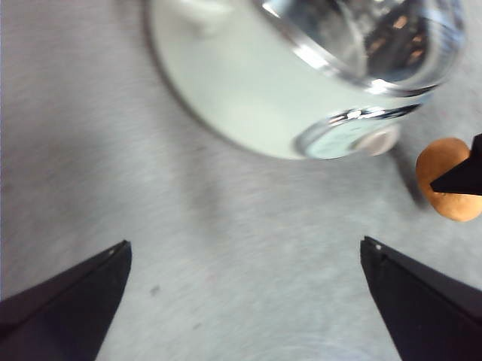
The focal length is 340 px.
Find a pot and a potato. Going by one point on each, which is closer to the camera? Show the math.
Pot: pixel (248, 91), depth ≈ 23.5 cm
Potato: pixel (437, 159), depth ≈ 35.5 cm
Compare the depths: 23.5 < 35.5
Closer to the camera: pot
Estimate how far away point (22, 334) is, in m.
0.08
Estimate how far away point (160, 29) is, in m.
0.27
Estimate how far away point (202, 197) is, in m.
0.29
